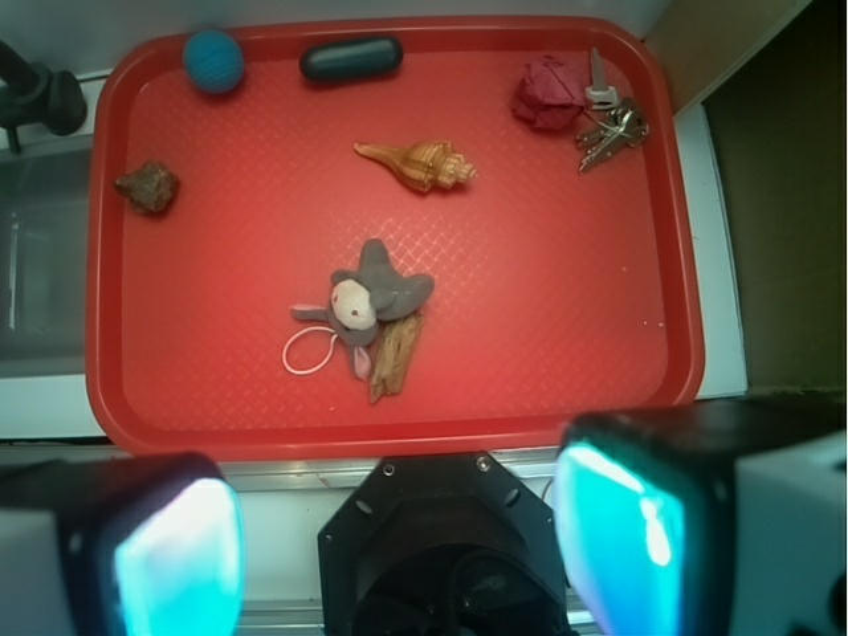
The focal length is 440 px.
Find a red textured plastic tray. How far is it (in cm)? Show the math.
Position in the image: (531, 398)
Opposite edges: (89, 253), (687, 221)
Size in pixels = √((687 − 89)² + (253 − 221)²) = 599 px
Actual size ≈ 43.3 cm
Distance from the camera = focal length × actual size / size in pixels = 440 × 43.3 / 599 = 31.8 cm
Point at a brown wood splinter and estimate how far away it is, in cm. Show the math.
Position in the image: (394, 357)
Opposite edges: (378, 400), (404, 318)
Size in pixels = √((404 − 378)² + (400 − 318)²) = 86 px
Actual size ≈ 6.0 cm
Distance from the camera = focal length × actual size / size in pixels = 440 × 6.0 / 86 = 30.7 cm
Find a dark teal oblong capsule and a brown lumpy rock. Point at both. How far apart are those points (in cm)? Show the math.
Dark teal oblong capsule: pixel (351, 60), depth ≈ 31.7 cm
Brown lumpy rock: pixel (146, 187), depth ≈ 30.7 cm
Difference in the image plane ≈ 17.7 cm
Depth difference = 31.7 − 30.7 = 1.0 cm
Total distance = √(difference in the image plane² + depth difference²) = √(17.7² + 1.0²) = 17.7 cm
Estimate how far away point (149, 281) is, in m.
0.316
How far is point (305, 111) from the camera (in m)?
0.329
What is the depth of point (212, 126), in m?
0.327
